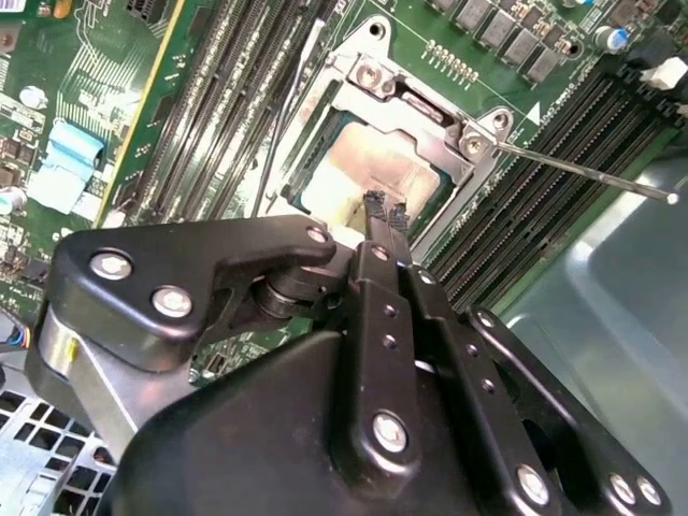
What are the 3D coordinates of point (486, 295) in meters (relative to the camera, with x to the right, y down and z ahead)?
(0.066, 0.018, 0.195)

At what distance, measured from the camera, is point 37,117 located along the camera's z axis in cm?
15.5

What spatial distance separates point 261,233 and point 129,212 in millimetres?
87

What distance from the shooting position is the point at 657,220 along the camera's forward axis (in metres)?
0.160

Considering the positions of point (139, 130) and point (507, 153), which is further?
point (507, 153)

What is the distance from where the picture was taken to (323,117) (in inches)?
6.04

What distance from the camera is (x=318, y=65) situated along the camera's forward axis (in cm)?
14.6

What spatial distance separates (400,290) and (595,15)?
0.376 feet

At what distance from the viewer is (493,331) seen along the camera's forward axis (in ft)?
0.377

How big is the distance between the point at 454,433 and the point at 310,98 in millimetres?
120

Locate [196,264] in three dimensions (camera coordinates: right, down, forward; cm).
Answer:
(-2.8, 0.2, 8.1)

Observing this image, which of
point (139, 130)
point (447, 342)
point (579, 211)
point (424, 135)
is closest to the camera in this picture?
point (447, 342)

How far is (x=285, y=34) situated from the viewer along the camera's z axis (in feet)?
0.463

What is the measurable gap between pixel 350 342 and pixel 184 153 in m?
0.112

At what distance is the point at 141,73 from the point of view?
148mm

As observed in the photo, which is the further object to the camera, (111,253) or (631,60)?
(631,60)

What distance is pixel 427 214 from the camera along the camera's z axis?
171 mm

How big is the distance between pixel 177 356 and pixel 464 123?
128mm

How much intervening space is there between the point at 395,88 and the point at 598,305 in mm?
113

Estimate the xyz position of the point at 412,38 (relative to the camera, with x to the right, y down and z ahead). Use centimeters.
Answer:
(2.4, -7.4, 14.4)

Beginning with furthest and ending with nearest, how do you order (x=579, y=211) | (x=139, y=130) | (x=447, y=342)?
(x=579, y=211)
(x=139, y=130)
(x=447, y=342)

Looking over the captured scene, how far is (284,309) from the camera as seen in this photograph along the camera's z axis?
10.9 centimetres
